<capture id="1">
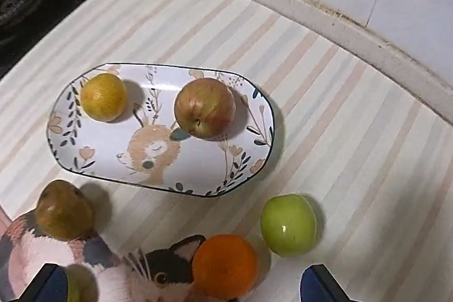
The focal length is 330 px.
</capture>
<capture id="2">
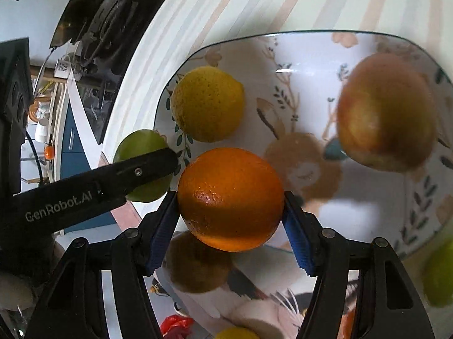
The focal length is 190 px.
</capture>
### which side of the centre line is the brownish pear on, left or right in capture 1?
left

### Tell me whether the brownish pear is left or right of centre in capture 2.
right

